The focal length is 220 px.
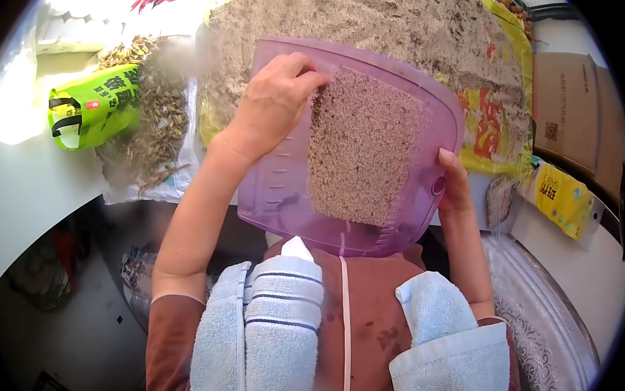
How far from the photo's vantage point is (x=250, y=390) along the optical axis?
99mm

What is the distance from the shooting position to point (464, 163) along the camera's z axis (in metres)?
0.498

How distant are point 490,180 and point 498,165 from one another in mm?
61

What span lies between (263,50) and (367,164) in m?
0.199

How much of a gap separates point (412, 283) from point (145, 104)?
68.9 cm

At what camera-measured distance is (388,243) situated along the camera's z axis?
0.884 feet

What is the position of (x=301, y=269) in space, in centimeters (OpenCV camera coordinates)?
(-0.9, 6.5, 18.6)

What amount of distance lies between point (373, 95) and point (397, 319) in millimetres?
247

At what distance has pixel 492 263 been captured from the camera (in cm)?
50.6

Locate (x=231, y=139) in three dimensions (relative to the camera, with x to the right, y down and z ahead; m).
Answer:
(-0.078, -0.056, 0.201)

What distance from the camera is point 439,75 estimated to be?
16.67 inches

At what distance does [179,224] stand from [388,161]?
264 mm

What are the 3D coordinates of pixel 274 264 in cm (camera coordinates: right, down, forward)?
(-3.4, 6.3, 19.1)

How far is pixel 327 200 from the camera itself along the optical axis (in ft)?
1.039

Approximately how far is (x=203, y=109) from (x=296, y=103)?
0.374 meters

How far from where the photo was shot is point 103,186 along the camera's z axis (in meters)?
0.529

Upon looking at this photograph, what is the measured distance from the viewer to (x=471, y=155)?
0.488 metres

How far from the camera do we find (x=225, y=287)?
0.205 meters
